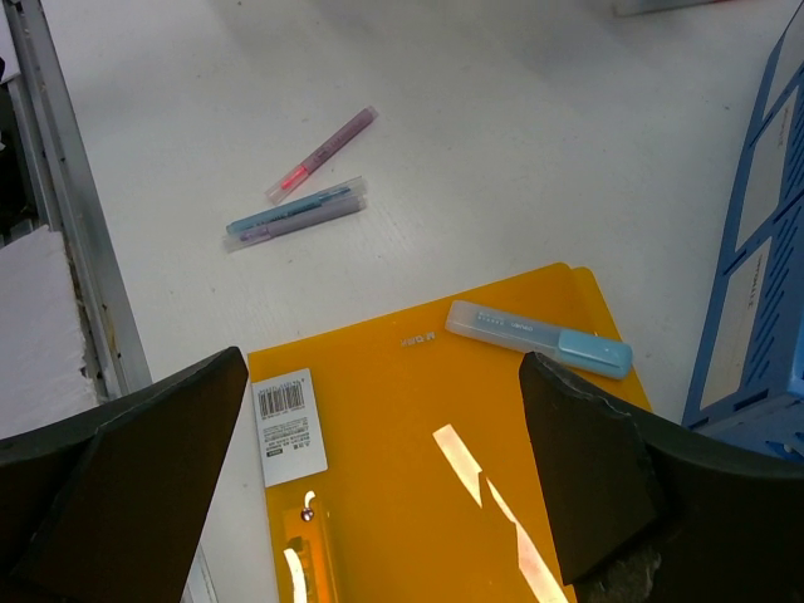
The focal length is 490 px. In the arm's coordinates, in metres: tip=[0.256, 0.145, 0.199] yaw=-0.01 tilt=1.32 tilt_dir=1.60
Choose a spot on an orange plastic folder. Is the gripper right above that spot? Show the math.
Orange plastic folder: at (429, 505)
Where the gripper would land: (435, 452)
Offset right in the image ~ -0.005 m
Offset up in the image ~ -0.031 m
Image right, in the arm's axes = (cos(yaw), sin(yaw)) = (cos(-0.01), sin(-0.01)) = (1.000, -0.010)
Image up, in the arm's axes = (-sin(yaw), cos(yaw)) = (0.010, 1.000)
Move = offset right * image right + offset up * image up = -0.005 * (1.000, -0.010) + (-0.031) * (0.010, 1.000) = (-0.005, -0.031) m
Goal = tip + move = (0.256, 0.145) + (-0.005, -0.031) = (0.251, 0.114) m
Length of the move = sqrt((-0.005)**2 + (-0.031)**2) = 0.031 m
Lined up (within 0.02 m)? 0.031 >= 0.02, so no
